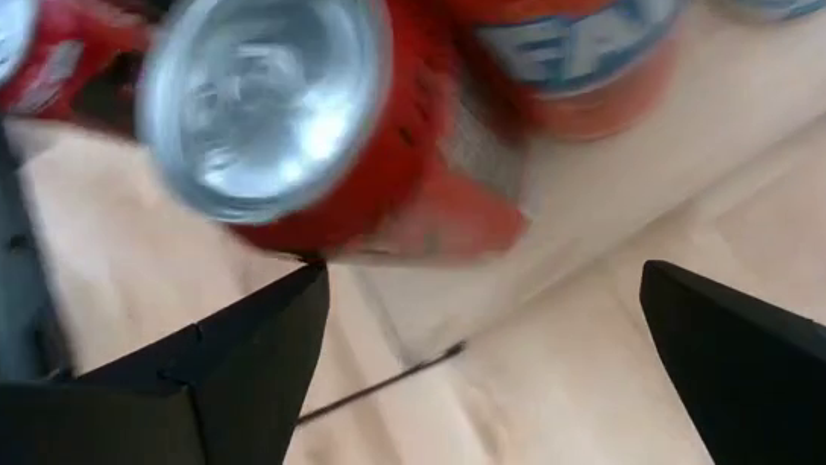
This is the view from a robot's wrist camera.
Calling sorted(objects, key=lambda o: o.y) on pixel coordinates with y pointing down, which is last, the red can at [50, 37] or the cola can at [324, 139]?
the cola can
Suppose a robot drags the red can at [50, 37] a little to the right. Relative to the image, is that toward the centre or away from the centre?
toward the centre
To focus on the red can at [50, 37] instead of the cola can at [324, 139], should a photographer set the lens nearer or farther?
farther
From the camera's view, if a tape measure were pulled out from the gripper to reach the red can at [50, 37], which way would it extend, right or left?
left
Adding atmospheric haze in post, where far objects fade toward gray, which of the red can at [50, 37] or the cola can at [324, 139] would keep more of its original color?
the cola can
